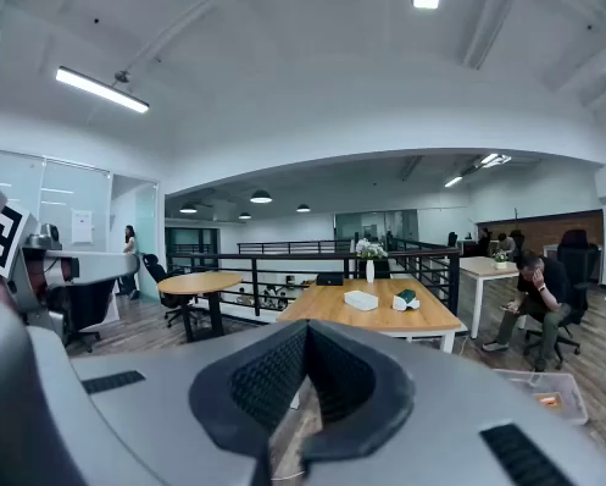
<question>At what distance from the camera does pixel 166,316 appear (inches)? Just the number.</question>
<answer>98.5</answer>
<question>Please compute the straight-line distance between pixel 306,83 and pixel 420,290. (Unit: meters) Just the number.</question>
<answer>2.949</answer>
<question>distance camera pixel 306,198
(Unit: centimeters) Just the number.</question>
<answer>717.7</answer>
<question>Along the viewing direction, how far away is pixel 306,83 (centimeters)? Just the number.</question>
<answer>213.2</answer>
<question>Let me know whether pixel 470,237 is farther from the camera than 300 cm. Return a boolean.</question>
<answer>True</answer>
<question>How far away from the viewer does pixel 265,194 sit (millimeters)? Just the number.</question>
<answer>4356</answer>
